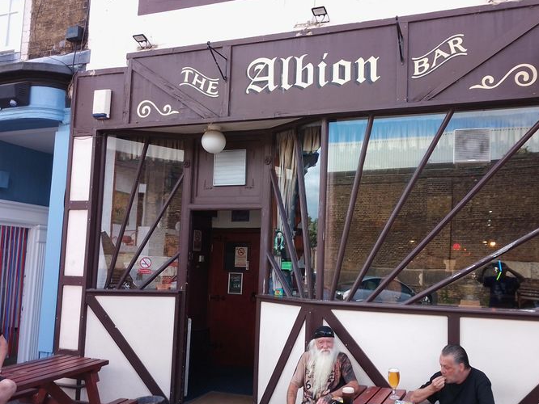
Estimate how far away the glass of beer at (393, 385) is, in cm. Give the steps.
Edge pixels: (393, 368), (393, 399)
Real size ≈ 25.0 cm
Size in pixels = 399 − 368 = 31 px
Focal length ≈ 500 px
Depth = focal length × real size ÷ size in pixels = 500 × 25.0 ÷ 31 = 403.2 cm
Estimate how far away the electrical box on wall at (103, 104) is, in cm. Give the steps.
Edge pixels: (103, 89), (100, 119)
Real size ≈ 35.9 cm
Size in pixels = √((103 − 100)² + (119 − 89)²) = 30 px
Depth = focal length × real size ÷ size in pixels = 500 × 35.9 ÷ 30 = 598.3 cm
